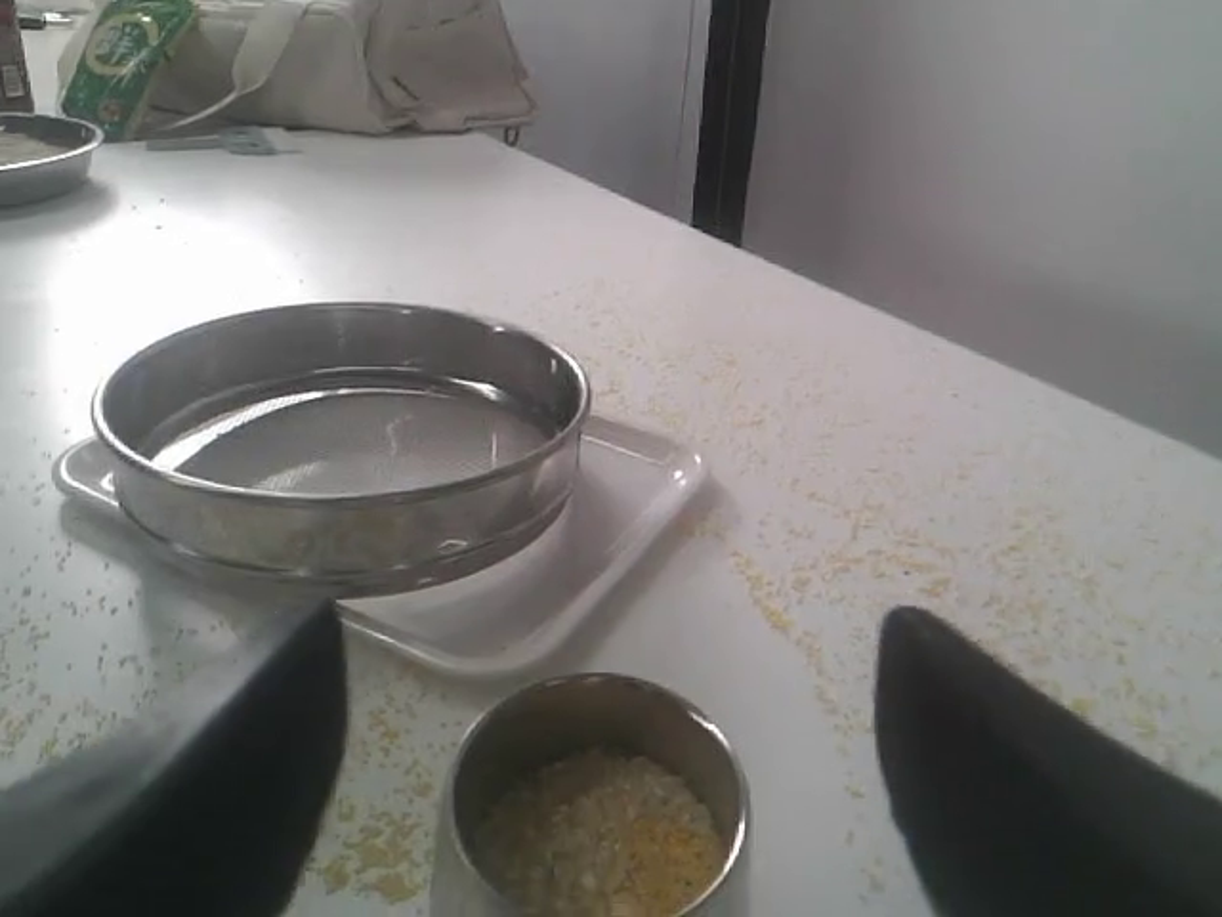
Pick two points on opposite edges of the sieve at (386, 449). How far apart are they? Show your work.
Real span ≈ 18.2 cm
Opposite edges: (109, 449), (577, 449)
Span in pixels = 577 - 109 = 468 px
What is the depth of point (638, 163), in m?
1.347
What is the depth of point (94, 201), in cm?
80.5
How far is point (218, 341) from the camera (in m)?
0.471
